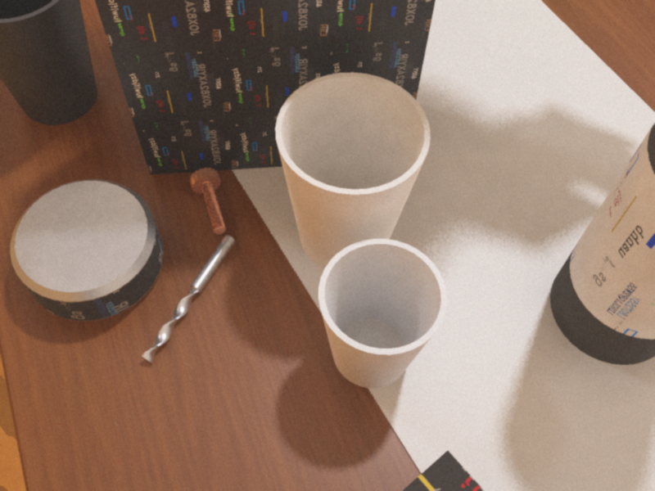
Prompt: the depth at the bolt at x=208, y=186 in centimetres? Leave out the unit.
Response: 47.6

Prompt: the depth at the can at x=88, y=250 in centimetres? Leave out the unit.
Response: 42.4

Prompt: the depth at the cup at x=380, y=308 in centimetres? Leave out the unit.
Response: 43.0

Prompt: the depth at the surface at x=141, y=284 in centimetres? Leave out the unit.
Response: 43.3

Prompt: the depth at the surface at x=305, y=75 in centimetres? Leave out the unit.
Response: 42.4

